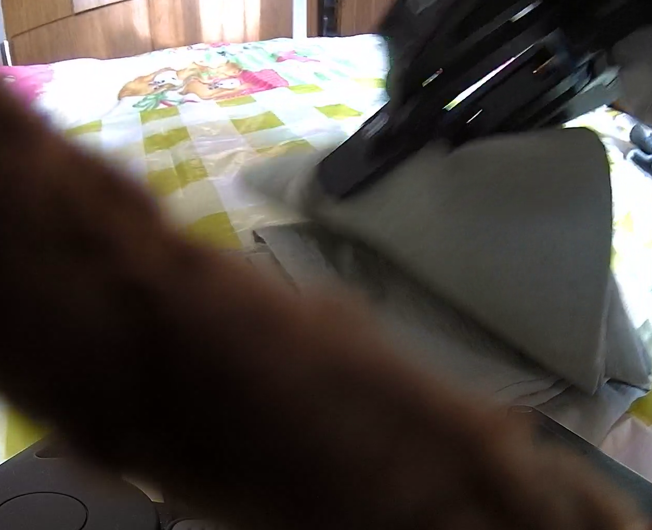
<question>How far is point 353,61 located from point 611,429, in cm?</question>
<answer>78.8 cm</answer>
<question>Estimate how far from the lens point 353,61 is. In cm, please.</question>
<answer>74.0 cm</answer>
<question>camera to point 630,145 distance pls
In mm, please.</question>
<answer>504 mm</answer>
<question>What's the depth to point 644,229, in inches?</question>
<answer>13.0 in</answer>
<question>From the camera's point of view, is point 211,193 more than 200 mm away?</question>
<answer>yes</answer>
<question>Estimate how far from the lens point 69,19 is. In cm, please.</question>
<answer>145.5 cm</answer>
